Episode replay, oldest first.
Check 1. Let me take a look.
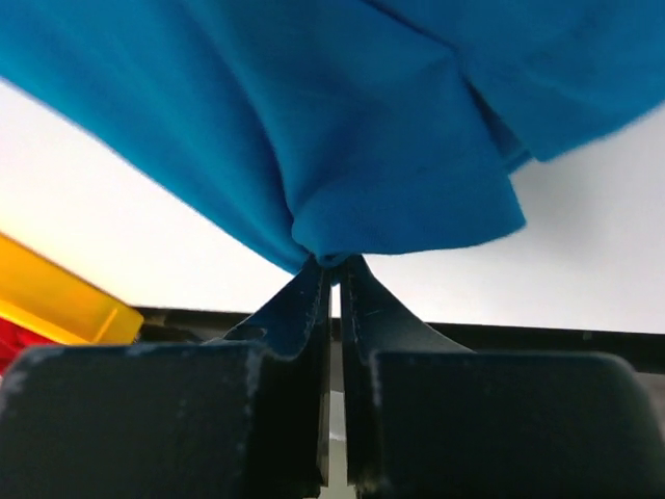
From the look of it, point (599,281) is 5.6in from the camera.
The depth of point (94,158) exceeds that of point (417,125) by 2.8in.
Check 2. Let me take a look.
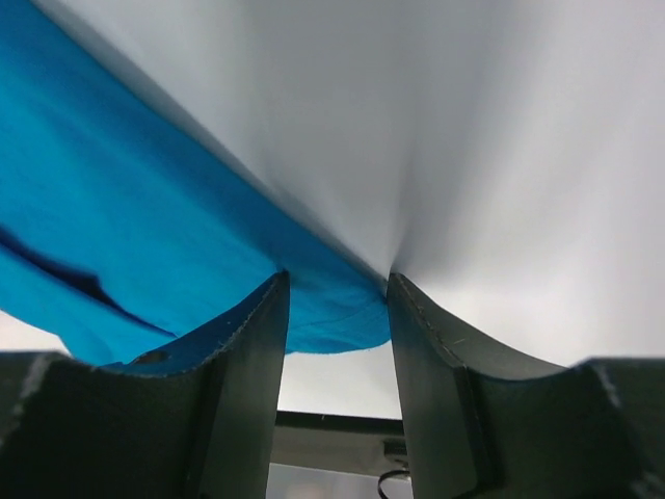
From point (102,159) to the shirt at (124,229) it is 1.3in.
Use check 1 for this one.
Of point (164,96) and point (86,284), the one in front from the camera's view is point (164,96).
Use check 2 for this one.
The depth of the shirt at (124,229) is 5.8in.
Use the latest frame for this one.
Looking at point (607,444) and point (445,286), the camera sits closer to point (607,444).
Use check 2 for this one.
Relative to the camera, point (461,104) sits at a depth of 4.1in.
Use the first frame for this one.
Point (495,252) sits 5.9in from the camera.
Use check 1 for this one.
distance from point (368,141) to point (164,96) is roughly 3.0in
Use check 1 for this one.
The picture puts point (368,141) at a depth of 5.2in.
